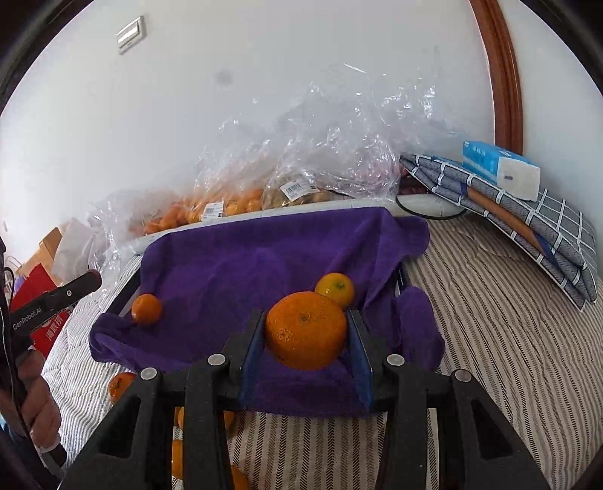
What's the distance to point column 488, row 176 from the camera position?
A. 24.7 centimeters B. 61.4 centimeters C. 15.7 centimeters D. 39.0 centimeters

A.

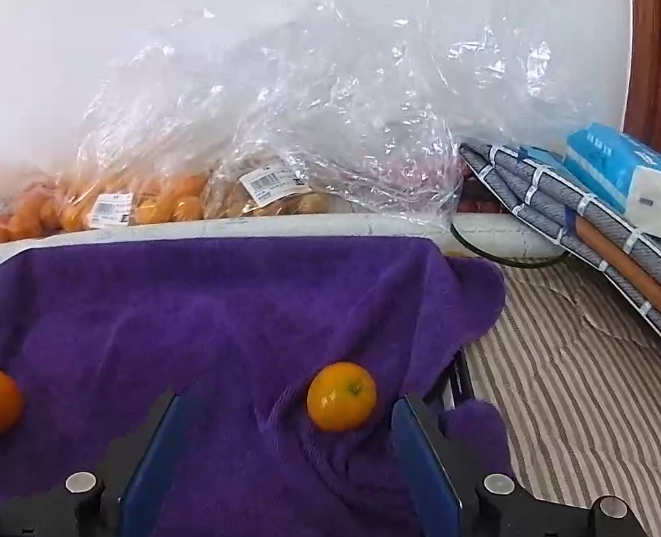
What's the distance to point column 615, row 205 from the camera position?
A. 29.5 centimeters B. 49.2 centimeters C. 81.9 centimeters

A.

